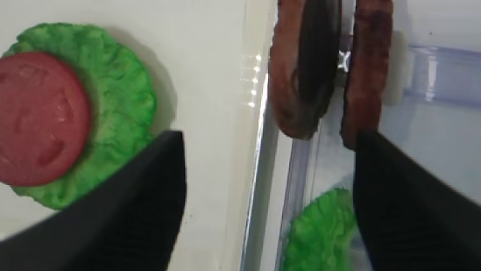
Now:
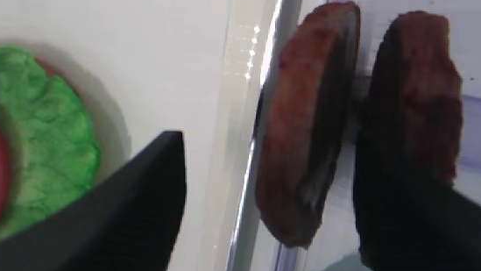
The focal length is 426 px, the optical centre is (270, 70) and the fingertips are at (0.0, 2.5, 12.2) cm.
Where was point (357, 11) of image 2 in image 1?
out of view
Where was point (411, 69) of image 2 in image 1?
[361, 0]
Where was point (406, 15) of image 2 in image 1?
out of view
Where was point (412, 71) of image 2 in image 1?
[362, 0]
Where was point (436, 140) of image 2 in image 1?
[375, 36]
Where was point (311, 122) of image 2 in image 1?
[298, 34]
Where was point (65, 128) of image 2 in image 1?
[130, 83]
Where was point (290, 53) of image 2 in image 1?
out of view
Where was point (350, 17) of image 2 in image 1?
out of view
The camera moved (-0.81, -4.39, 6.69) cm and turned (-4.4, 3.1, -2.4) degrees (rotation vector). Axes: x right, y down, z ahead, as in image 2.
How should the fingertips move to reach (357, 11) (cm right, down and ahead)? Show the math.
In image 1: out of view, so can't triangulate
Depth by eye: about 16.3 cm
Right of the camera = (x - centre x) * depth / focal length = (357 - 270) * 16.3 / 426 = 3.3 cm
Down from the camera = (y - centre y) * depth / focal length = (11 - 70) * 16.3 / 426 = -2.3 cm
Offset = (right, down, depth) - fingertips = (3.3, -2.3, 16.3) - (0.0, 2.5, 12.2) = (3.3, -4.8, 4.1) cm
Between the fingers? no
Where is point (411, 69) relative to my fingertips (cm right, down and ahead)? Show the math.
In image 1: (361, 0)
Lens distortion: small
Corrected for the turn = (361, 0) rotated by (4.4, -3.1, 2.4) degrees = (342, -30)
Shift in y = -30 - 69 = -99 px
Pixels from centre = -30 - 70 = -100 px
Depth = (focal length * move down - pixels from centre * move ahead) / shift = (426 * (-4.39) - (-100) * 6.69) / (-99) = (-1870.14 - (-669)) / (-99) = -1201.14 / (-99) = 12.1 cm
Right of the camera = (x - centre x) * depth / focal length = (411 - 270) * 12.1 / 426 = 4.0 cm
Down from the camera = (y - centre y) * depth / focal length = (69 - 70) * 12.1 / 426 = 0.0 cm
Offset = (right, down, depth) - fingertips = (4.0, 0.0, 12.1) - (0.0, 2.5, 12.2) = (4.0, -2.5, -0.1) cm
Between the fingers? no
